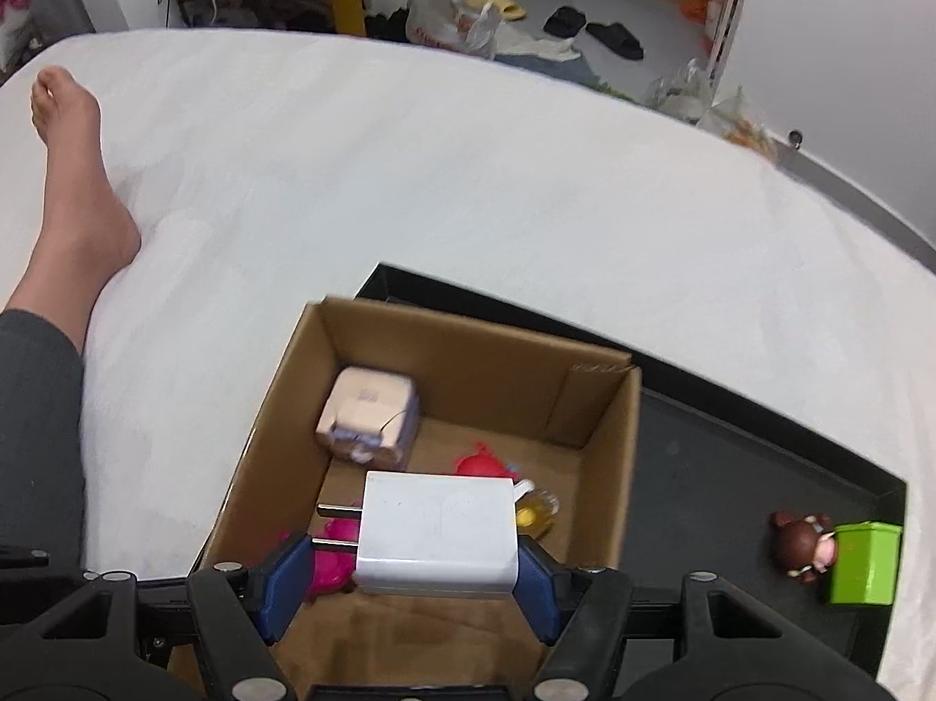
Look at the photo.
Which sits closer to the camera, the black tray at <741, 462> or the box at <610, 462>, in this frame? The box
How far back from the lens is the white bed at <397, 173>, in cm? About 43.1 centimetres
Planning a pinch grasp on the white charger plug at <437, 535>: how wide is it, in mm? About 42 millimetres
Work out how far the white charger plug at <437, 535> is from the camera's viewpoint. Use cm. About 13.3 centimetres
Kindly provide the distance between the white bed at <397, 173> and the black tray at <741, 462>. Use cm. About 37.1 centimetres
